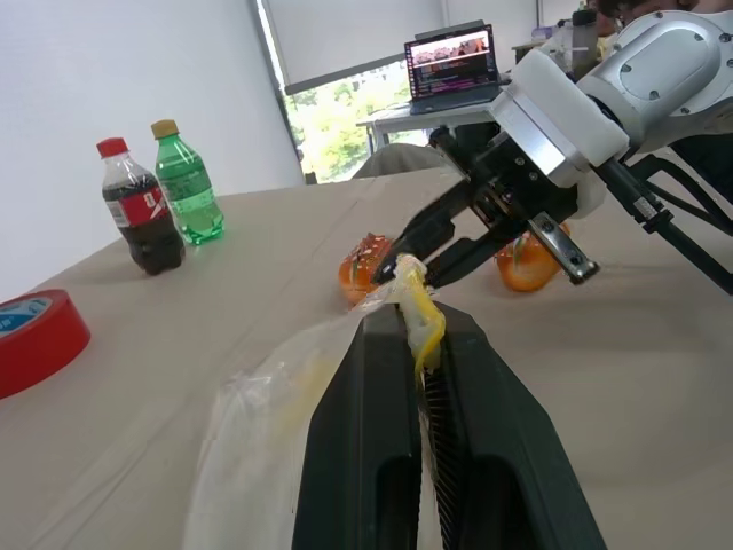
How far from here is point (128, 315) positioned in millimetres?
439

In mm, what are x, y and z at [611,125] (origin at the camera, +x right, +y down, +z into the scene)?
(96, -60, 174)

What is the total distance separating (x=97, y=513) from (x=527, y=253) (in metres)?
0.298

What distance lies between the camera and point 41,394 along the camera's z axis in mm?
348

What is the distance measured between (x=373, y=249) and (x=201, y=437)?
183mm

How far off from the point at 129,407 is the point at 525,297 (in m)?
0.283

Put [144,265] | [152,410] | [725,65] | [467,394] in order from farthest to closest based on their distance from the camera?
[144,265] → [152,410] → [725,65] → [467,394]

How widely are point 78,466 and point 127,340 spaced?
150mm

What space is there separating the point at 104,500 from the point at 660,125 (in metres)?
0.333

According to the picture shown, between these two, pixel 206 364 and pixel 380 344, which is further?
pixel 206 364

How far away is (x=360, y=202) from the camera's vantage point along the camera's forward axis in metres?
0.598

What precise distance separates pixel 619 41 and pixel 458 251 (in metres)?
0.128

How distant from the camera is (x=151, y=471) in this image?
0.247 metres

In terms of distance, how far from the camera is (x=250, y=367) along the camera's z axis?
315 mm

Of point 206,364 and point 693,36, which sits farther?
point 206,364

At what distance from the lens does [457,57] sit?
1.479 metres

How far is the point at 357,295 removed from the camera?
1.140 feet

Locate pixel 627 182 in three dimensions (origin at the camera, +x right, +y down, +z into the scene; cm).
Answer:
(10.5, -3.8, 17.9)

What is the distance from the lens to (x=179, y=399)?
0.300 m

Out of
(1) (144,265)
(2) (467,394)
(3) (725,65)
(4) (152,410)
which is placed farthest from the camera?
(1) (144,265)

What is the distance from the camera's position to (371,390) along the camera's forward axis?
0.218ft

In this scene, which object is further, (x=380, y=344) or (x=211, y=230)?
(x=211, y=230)

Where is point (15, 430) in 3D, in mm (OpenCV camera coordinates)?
(-246, 107, 311)
